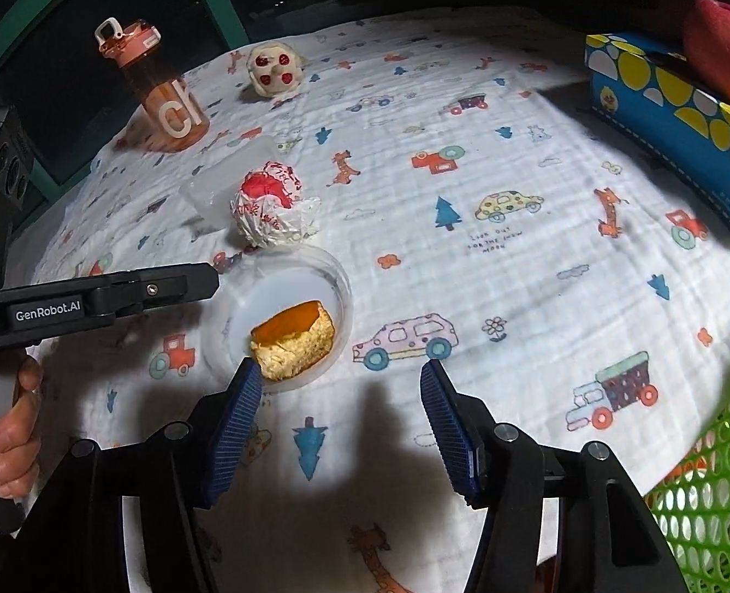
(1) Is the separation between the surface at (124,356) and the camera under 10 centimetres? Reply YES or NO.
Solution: NO
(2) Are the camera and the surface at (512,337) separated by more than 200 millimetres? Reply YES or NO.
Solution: NO
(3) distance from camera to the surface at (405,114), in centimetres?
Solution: 29.9
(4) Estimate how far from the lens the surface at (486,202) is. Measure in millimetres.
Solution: 213
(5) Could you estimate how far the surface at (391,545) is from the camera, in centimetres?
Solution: 11.6
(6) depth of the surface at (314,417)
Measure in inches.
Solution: 6.3
